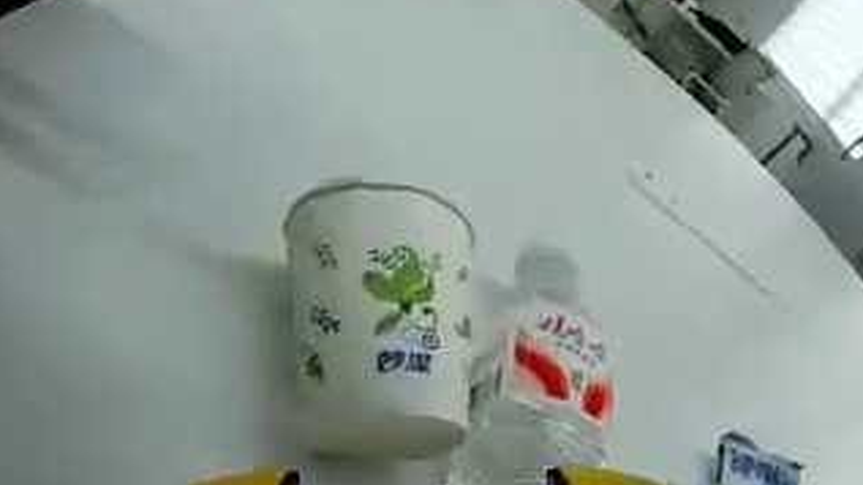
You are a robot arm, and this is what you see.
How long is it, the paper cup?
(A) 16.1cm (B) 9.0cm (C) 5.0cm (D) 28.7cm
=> B
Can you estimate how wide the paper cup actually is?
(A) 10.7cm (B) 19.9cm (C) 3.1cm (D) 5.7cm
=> D
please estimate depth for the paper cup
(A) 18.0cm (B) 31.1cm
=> A
